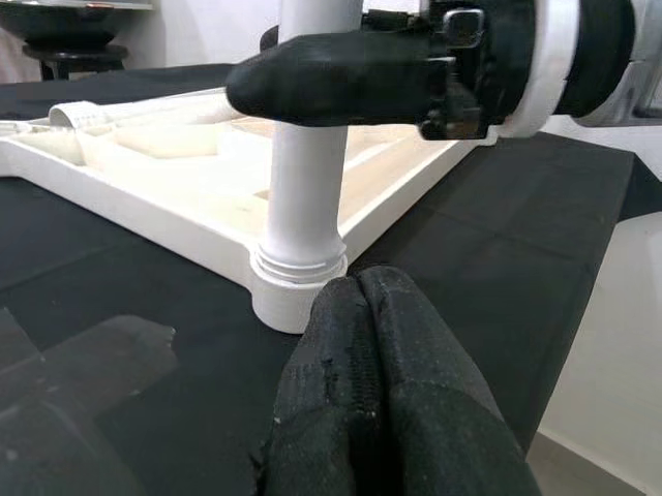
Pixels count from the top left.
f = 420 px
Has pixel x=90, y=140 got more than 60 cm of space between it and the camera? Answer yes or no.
No
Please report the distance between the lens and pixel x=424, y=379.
6.0 cm
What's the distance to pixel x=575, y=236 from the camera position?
35.4 cm
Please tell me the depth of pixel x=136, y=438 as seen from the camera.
15.8 cm
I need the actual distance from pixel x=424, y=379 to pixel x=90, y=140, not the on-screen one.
36.0 cm
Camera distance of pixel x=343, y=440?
5.5 cm
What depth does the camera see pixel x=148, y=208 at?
25.8 cm
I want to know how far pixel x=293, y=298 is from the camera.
20.0 cm
